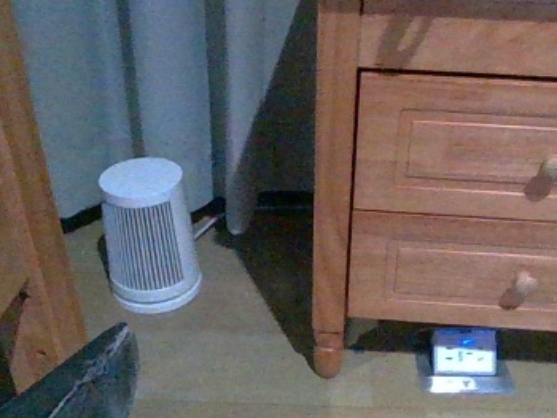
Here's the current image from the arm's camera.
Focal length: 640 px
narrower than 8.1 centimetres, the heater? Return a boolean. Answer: false
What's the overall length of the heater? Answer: Judging from the image, the heater is about 21.9 centimetres long.
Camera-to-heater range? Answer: From the viewpoint of this photo, the heater is 85.5 centimetres away.
